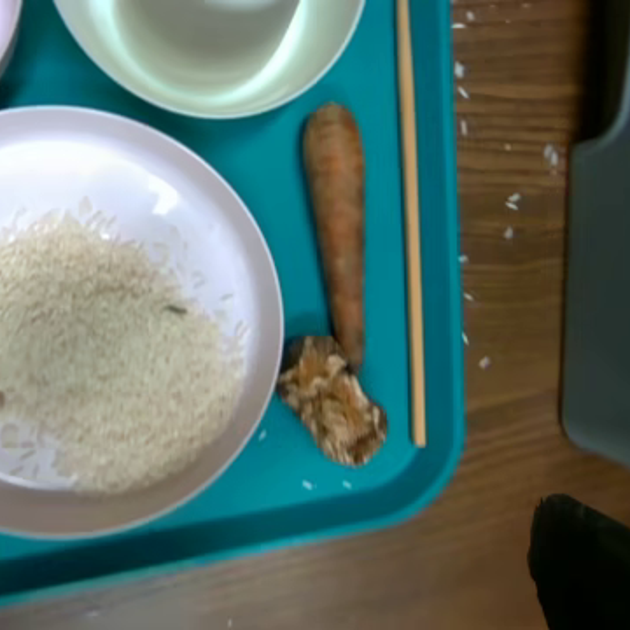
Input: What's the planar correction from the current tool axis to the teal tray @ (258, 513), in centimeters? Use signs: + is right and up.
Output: -0.1, -14.9
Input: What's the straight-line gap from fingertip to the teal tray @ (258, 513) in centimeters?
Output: 21.0
